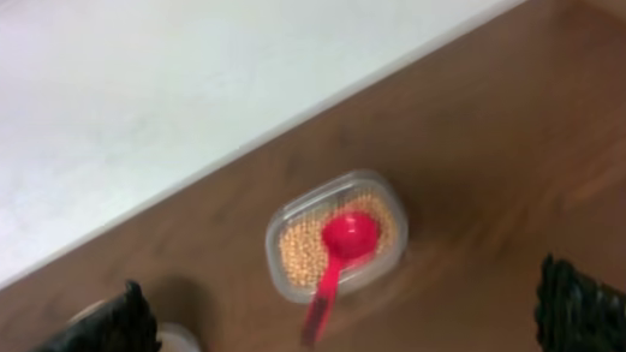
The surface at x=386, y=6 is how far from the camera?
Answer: 57.4 cm
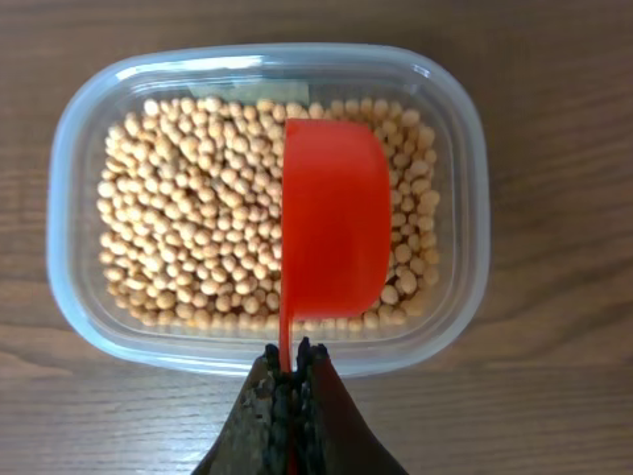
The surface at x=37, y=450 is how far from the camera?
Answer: 21.6 cm
